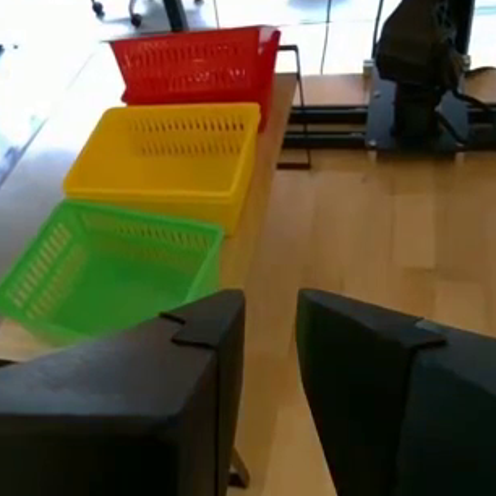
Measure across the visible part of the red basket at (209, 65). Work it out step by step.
Actual size ≈ 17.3 cm
Opposite edges: (115, 56), (270, 80)
Size in the image = √((270 − 115)² + (80 − 56)²) = 157 px
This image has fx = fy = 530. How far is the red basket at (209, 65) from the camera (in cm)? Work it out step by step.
Distance = focal length × actual size ÷ size in the image = 530 × 17.3 ÷ 157 = 58.4 cm
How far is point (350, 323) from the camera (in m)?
0.079
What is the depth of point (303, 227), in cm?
65.4
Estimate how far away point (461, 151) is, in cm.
67.7
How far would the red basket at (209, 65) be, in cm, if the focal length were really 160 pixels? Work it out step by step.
Distance = focal length × actual size ÷ size in the image = 160 × 17.3 ÷ 157 = 17.6 cm
